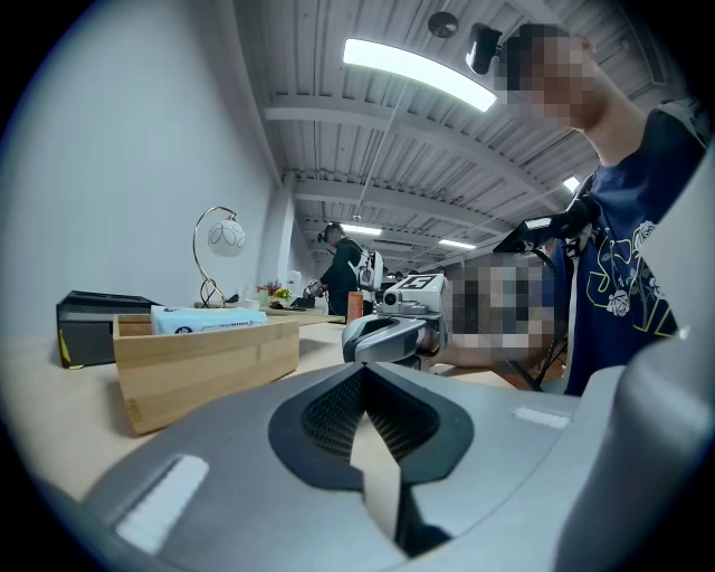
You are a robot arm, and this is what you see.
Operator: What's the camera depth reading for the ribbed metal ceiling located at (368, 155)? Use centimetres. Number only.
Robot: 223
Operator: The point at (349, 143) is how far from the camera? Use centimetres. Number only.
Robot: 200
Operator: Which one is more in the foreground, the point at (393, 183) or the point at (293, 260)?
Robot: point at (393, 183)
